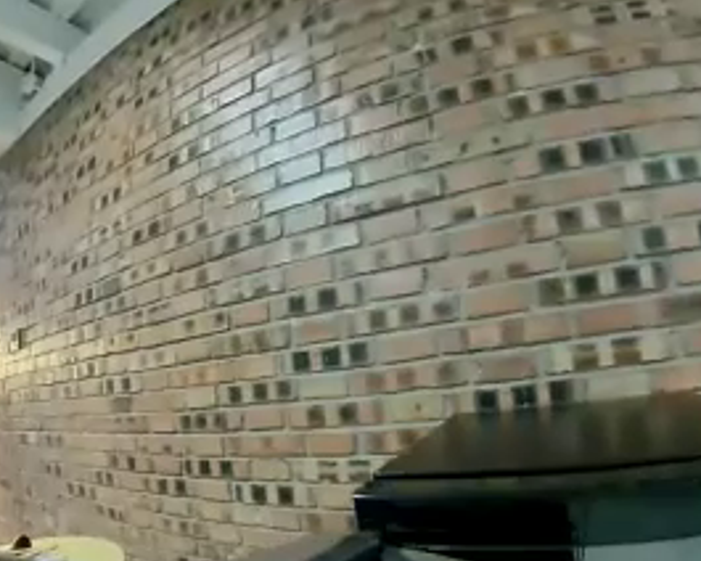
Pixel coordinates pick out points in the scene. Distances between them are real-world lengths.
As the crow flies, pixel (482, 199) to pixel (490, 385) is 34.6 centimeters.
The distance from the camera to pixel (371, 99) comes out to 86.1 centimeters.
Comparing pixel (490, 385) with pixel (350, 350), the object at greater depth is pixel (350, 350).
